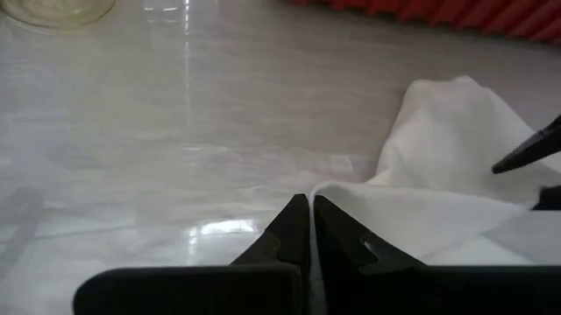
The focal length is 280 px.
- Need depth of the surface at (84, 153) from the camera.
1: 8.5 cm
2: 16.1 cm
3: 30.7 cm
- 2
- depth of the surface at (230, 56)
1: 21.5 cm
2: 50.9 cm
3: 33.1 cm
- 1
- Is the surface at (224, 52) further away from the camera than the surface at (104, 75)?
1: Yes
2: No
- 1
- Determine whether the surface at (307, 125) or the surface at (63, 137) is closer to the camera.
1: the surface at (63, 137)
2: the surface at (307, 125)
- 1
